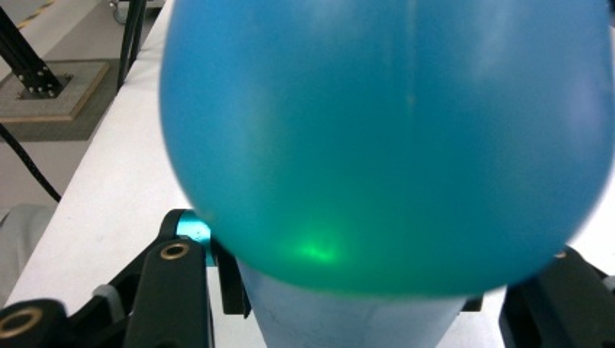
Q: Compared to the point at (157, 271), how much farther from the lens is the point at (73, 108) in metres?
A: Approximately 1.33 m.
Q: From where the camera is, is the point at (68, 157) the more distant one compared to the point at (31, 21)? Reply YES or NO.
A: NO.
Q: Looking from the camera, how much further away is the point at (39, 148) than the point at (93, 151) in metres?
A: Approximately 1.02 m.
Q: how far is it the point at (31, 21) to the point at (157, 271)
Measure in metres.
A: Approximately 2.78 m.
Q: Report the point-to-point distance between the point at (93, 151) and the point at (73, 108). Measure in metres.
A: Approximately 1.45 m.
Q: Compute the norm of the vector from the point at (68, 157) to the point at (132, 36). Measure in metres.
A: Approximately 1.21 m.
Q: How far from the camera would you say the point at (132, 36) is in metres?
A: Approximately 0.31 m.
